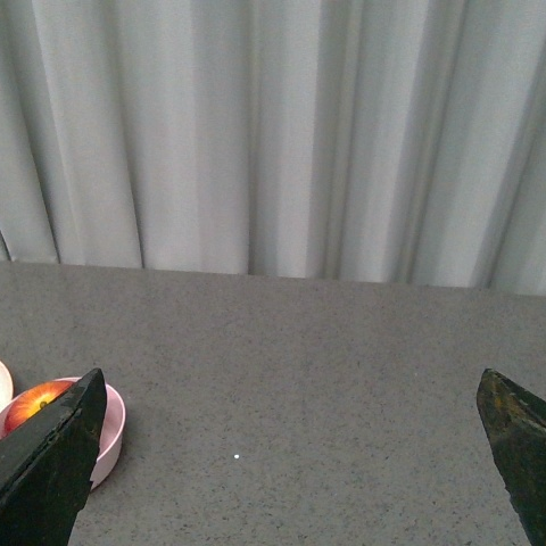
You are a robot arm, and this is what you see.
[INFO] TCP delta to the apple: left by 221mm, down by 245mm, forward by 228mm
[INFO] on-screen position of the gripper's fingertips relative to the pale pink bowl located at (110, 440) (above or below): above
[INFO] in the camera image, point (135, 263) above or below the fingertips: above
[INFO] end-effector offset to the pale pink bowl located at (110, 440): left by 134mm, down by 271mm, forward by 211mm
